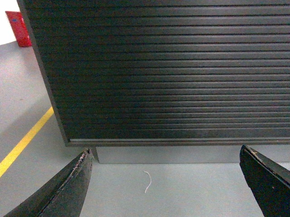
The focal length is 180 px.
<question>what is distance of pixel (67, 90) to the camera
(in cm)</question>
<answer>~58.7 cm</answer>
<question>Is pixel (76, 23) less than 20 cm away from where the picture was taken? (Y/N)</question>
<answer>N</answer>
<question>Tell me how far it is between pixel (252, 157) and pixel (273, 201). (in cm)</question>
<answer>~1.9 cm</answer>
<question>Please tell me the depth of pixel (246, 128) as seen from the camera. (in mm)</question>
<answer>~656 mm</answer>
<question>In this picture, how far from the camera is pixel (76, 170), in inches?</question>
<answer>~3.2 in</answer>
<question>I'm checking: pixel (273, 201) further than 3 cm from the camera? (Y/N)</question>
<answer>Y</answer>
